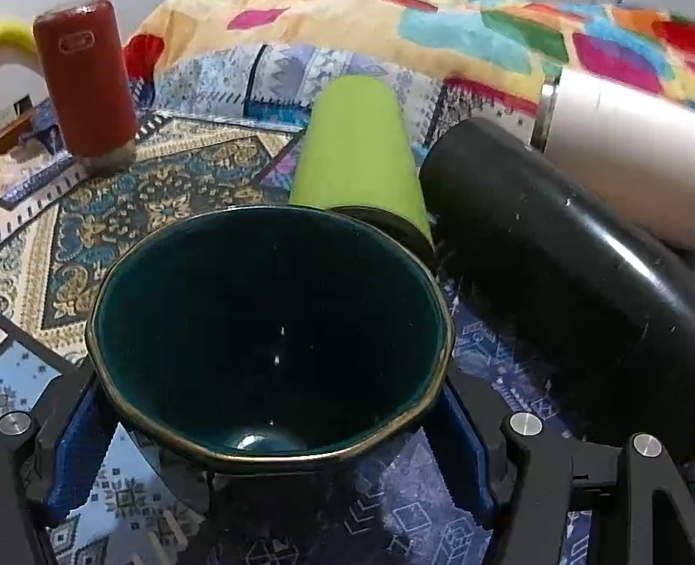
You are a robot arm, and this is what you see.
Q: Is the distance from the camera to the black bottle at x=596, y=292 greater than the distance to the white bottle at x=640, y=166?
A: No.
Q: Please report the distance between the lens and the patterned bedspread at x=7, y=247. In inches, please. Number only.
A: 9.0
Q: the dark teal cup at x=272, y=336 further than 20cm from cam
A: No.
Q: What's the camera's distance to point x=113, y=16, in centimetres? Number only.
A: 23.4
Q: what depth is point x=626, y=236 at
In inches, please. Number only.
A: 6.1
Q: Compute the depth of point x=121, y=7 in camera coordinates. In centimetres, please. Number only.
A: 126.0
